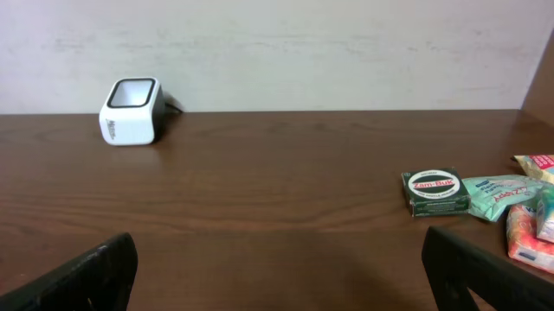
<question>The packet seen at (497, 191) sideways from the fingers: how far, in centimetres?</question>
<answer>Just about 27.0 cm to the right.</answer>
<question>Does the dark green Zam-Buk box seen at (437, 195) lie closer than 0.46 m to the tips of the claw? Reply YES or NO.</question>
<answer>YES</answer>
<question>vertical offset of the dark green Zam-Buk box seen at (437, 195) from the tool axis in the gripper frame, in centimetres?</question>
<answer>It's 11.2 cm down in the gripper's frame.</answer>
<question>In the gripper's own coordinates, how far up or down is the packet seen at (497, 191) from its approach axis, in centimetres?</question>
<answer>It's 11.1 cm down.</answer>
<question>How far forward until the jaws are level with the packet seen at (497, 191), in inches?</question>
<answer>8.6 in or so.</answer>
